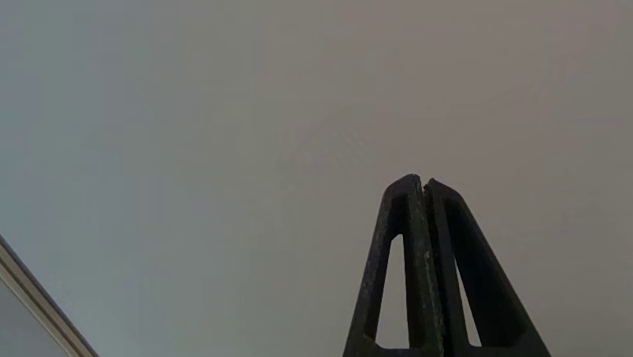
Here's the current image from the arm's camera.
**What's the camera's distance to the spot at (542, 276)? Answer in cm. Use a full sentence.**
In camera coordinates, the spot at (542, 276) has a depth of 63.4 cm.

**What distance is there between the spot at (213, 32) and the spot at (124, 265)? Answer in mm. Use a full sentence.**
Going straight from the spot at (213, 32) to the spot at (124, 265) covers 364 mm.

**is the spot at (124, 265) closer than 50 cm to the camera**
no

